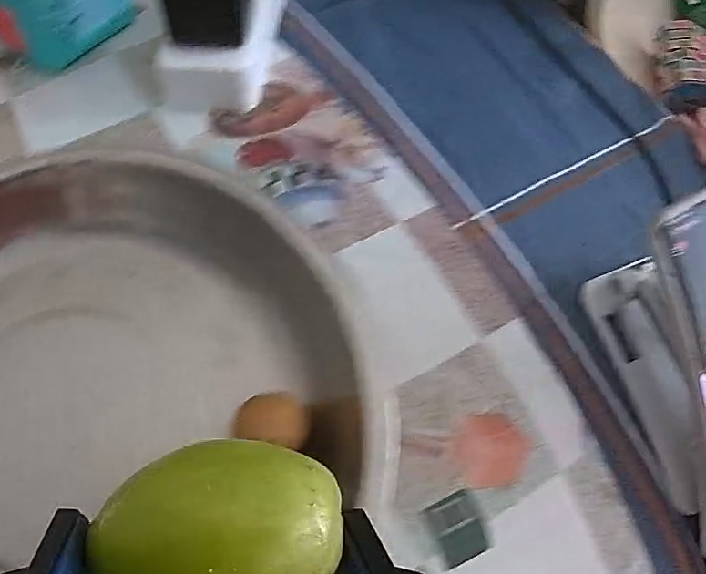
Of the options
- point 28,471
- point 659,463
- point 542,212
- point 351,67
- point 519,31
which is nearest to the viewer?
point 28,471

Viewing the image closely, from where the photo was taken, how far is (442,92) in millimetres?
297

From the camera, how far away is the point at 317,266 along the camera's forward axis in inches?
7.70

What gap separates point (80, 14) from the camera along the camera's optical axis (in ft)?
0.862

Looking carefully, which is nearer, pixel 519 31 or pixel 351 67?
pixel 351 67

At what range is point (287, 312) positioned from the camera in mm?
207

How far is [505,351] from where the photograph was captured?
0.741 feet

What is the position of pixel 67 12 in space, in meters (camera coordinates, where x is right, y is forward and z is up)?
(-0.143, 0.255, 0.160)

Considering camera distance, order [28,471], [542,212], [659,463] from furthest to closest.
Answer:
1. [542,212]
2. [659,463]
3. [28,471]

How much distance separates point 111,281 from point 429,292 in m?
0.133

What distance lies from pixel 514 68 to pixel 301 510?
30.8cm

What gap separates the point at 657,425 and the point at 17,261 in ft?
0.960

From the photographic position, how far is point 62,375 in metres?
0.197

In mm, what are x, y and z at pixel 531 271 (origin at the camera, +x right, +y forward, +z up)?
(82, 247, 9)

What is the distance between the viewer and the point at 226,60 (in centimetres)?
25.2

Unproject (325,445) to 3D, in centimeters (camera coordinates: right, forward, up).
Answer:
(-0.8, 18.6, -5.4)

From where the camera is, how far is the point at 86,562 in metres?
0.092

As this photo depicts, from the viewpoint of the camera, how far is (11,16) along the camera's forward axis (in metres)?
0.241

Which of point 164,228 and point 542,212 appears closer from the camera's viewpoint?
point 164,228

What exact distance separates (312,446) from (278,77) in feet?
0.652

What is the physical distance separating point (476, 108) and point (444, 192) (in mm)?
68

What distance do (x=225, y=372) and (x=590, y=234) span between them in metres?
0.188
